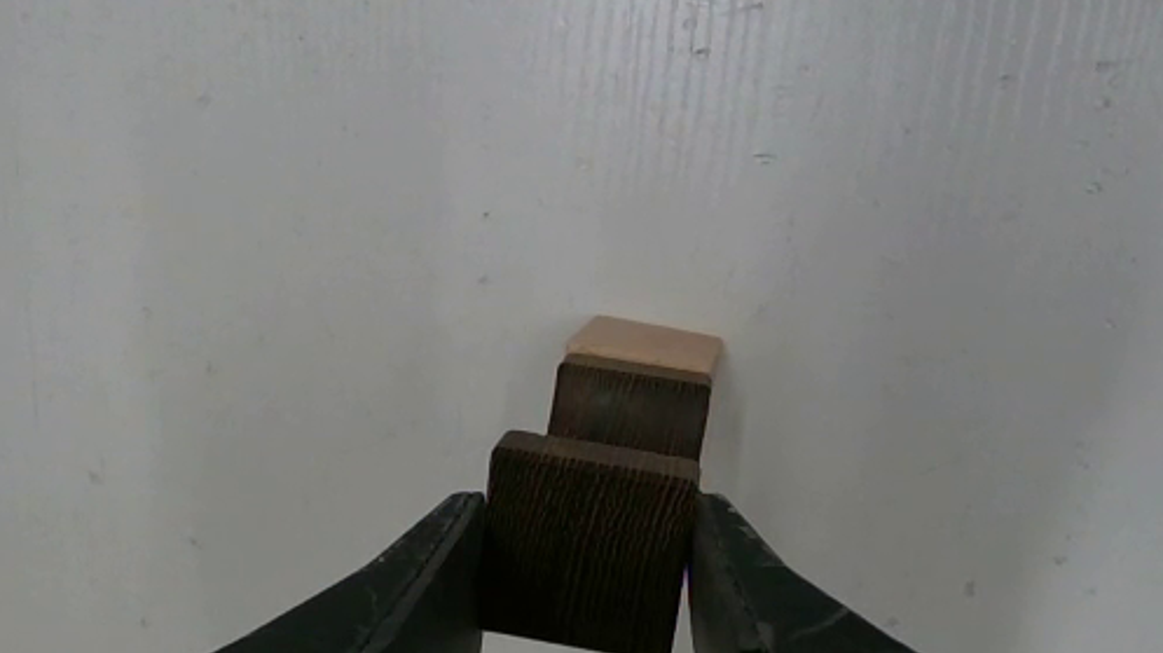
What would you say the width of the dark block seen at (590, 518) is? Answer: Approximately 29 mm.
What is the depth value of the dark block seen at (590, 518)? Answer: Roughly 130 mm.
